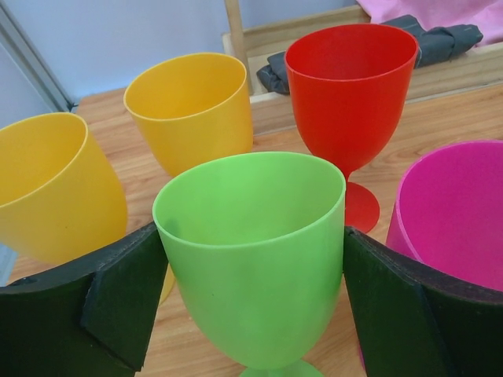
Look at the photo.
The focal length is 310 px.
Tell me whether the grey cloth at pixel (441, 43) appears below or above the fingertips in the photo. above
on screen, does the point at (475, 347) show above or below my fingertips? below
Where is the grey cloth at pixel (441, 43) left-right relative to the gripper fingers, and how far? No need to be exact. right 21 centimetres
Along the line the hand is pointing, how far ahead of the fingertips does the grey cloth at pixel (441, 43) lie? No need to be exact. 28 centimetres
